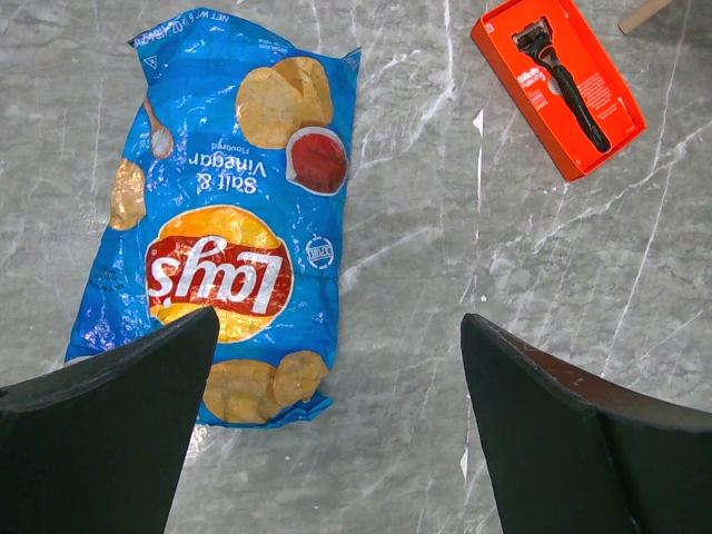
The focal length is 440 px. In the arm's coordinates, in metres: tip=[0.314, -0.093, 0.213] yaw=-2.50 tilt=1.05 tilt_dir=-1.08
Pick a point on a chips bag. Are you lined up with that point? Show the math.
Chips bag: pixel (228, 195)
Going straight down, the gripper lands at: (287, 328)
Error right in the image ≈ -0.046 m
Error up in the image ≈ 0.091 m
Image right, in the arm's axes = (cos(yaw), sin(yaw)) = (cos(-2.50), sin(-2.50)) = (-0.801, -0.598)
Image up, in the arm's axes = (-sin(yaw), cos(yaw)) = (0.598, -0.801)
Move = error right * image right + error up * image up = -0.046 * (-0.801, -0.598) + 0.091 * (0.598, -0.801) = (0.091, -0.045) m
Goal = tip + move = (0.314, -0.093) + (0.091, -0.045) = (0.405, -0.138) m
Length of the move = sqrt(0.091^2 + (-0.045)^2) = 0.102 m
Lined up (within 0.02 m)? 0.102 >= 0.02, so no
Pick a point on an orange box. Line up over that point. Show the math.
Orange box: pixel (614, 110)
Going straight down, the gripper lands at: (287, 328)
Error right in the image ≈ 0.308 m
Error up in the image ≈ 0.215 m
Image right, in the arm's axes = (cos(yaw), sin(yaw)) = (cos(-2.50), sin(-2.50)) = (-0.801, -0.598)
Image up, in the arm's axes = (-sin(yaw), cos(yaw)) = (0.598, -0.801)
Move = error right * image right + error up * image up = 0.308 * (-0.801, -0.598) + 0.215 * (0.598, -0.801) = (-0.118, -0.356) m
Goal = tip + move = (0.314, -0.093) + (-0.118, -0.356) = (0.196, -0.449) m
Length of the move = sqrt((-0.118)^2 + (-0.356)^2) = 0.375 m
Already lined up (within 0.02 m)? 0.375 >= 0.02, so no
